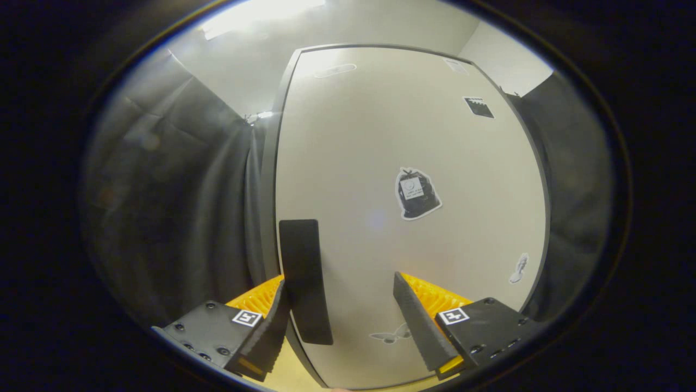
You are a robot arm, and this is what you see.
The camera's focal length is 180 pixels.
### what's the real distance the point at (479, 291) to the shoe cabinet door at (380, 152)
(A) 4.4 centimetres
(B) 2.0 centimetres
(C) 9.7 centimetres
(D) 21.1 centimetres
(D) 21.1 centimetres

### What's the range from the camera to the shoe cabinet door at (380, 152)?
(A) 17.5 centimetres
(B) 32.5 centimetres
(A) 17.5 centimetres

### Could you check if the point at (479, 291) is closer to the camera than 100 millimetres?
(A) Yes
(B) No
(B) No

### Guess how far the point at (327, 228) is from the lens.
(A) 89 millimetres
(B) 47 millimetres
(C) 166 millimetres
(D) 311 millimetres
(C) 166 millimetres

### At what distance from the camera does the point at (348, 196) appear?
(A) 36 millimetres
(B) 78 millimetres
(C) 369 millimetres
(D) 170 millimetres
(D) 170 millimetres

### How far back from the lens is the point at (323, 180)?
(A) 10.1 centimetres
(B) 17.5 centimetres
(B) 17.5 centimetres

